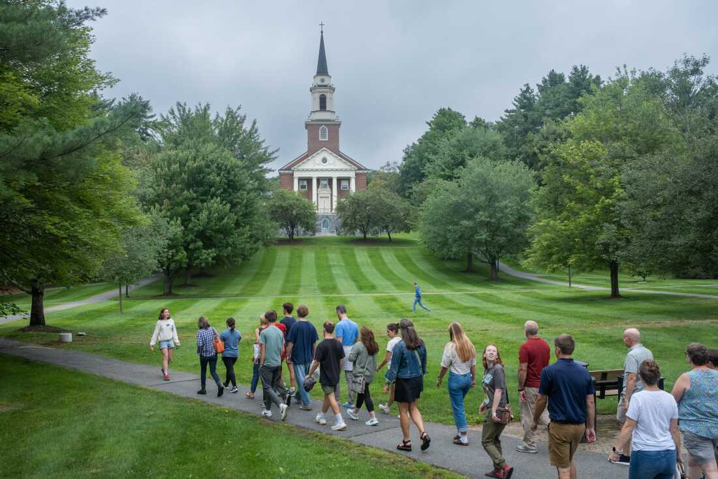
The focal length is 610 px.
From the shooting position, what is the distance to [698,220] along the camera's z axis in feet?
72.8

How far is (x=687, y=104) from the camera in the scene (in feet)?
139

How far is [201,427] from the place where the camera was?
35.0 feet

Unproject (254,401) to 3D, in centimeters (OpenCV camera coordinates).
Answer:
(-225, 347, 1298)

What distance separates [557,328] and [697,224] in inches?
251

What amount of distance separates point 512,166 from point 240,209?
86.0 ft

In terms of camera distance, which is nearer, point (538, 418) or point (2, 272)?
point (538, 418)

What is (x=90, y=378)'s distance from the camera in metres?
15.3

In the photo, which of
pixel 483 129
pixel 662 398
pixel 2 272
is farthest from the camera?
pixel 483 129

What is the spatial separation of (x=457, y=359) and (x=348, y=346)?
3104 millimetres

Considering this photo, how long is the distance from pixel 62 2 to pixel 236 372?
32.7 ft

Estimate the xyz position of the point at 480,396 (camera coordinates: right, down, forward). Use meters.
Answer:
(2.65, 3.43, 13.25)

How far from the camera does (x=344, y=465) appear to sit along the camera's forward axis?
8688 mm

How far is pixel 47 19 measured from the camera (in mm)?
13008

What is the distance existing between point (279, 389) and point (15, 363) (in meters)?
9.79

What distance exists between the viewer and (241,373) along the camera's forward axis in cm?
1596

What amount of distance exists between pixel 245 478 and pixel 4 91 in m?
11.2

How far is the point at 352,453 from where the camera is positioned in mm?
9336

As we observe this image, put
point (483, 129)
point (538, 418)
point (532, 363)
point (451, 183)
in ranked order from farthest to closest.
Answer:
point (483, 129) → point (451, 183) → point (532, 363) → point (538, 418)

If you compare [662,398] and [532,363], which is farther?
[532,363]

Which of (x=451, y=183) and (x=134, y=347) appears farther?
(x=451, y=183)

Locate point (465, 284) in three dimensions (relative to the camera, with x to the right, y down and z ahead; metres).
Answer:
(8.92, 3.79, 50.91)

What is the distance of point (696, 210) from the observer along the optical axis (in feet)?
74.4
